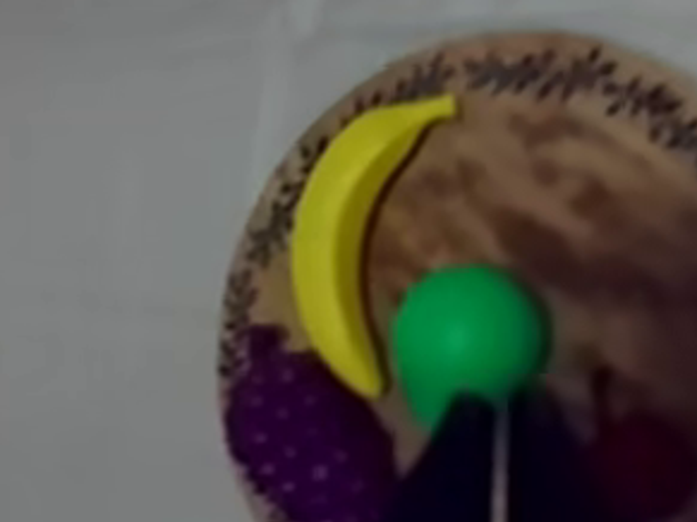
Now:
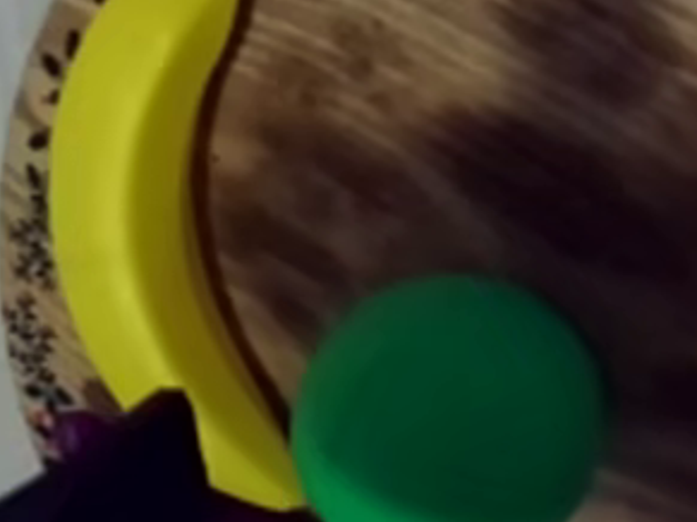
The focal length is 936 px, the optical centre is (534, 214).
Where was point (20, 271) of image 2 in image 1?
[250, 256]
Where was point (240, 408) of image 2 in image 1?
[361, 337]
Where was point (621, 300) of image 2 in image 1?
[564, 309]
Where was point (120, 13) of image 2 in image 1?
[356, 130]
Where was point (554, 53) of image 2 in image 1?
[555, 189]
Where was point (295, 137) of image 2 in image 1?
[426, 212]
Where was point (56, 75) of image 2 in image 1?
[307, 157]
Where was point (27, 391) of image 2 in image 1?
[227, 326]
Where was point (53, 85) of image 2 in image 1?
[304, 162]
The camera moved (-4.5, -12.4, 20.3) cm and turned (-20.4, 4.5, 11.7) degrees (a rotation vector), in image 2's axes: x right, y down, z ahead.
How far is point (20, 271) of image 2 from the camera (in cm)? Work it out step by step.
Match in image 1: (250, 256)
Lens distortion: too large to triangulate
Depth by eye ≈ 24.2 cm
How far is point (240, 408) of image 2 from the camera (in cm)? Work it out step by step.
Match in image 1: (361, 337)
Lens distortion: too large to triangulate
Depth by eye ≈ 21.7 cm
